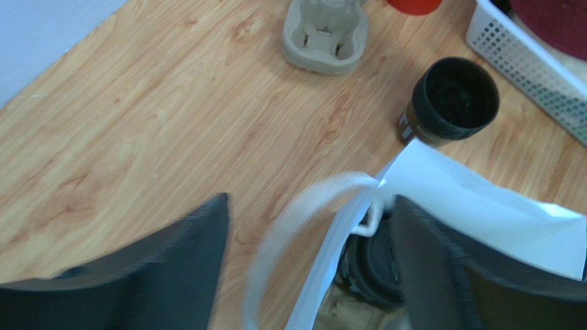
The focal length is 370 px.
Distance between the spot at pixel (80, 272) and the spot at pixel (227, 152) please
(in centimeters) 40.8 centimetres
Distance between the spot at pixel (145, 250) and the spot at pixel (567, 4) please
(in centimeters) 53.0 centimetres
Distance between the spot at pixel (305, 74) and the spot at pixel (101, 183) please
(in centimeters) 29.5 centimetres
What is the distance between the camera and the spot at pixel (227, 152), in centimeters? 48.1 centimetres
What's the camera's distance to the spot at pixel (145, 250), in centimeters? 9.1 centimetres
How far is the spot at pixel (347, 160) from me, looking through this camera, in centimeters? 49.2 centimetres
